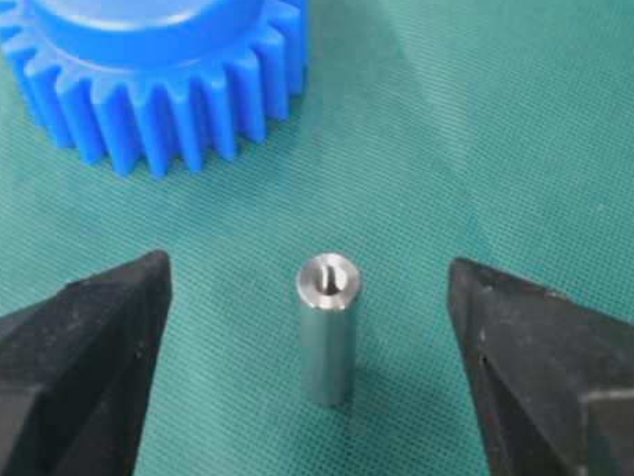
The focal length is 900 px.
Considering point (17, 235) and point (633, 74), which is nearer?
point (17, 235)

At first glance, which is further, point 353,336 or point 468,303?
point 353,336

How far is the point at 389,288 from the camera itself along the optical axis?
0.698 ft

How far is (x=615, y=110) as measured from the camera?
24.0 cm

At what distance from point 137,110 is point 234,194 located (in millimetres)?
33

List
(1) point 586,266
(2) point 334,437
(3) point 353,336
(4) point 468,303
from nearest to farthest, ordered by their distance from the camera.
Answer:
(4) point 468,303, (3) point 353,336, (2) point 334,437, (1) point 586,266

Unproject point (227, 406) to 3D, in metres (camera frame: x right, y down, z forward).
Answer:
(-0.020, 0.037, 0.198)

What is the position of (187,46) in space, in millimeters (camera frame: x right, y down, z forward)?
(-30, -44, 208)

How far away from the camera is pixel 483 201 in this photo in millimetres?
225

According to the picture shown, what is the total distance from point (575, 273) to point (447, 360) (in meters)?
0.039

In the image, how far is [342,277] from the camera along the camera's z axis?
0.523 ft

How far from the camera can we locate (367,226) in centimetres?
22.2

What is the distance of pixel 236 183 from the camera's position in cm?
23.0

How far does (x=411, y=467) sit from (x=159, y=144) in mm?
98

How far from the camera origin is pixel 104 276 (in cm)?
13.5

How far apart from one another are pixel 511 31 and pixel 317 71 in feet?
0.186

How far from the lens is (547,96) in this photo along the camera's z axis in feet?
0.798

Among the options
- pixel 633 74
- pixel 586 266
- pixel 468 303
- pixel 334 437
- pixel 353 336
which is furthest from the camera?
pixel 633 74

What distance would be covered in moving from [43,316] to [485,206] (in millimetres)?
134

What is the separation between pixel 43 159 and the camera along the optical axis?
0.768 ft

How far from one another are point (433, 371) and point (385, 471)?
0.026 meters

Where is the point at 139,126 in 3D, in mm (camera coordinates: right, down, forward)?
(-43, -27, 217)

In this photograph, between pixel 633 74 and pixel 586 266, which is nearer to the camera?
pixel 586 266
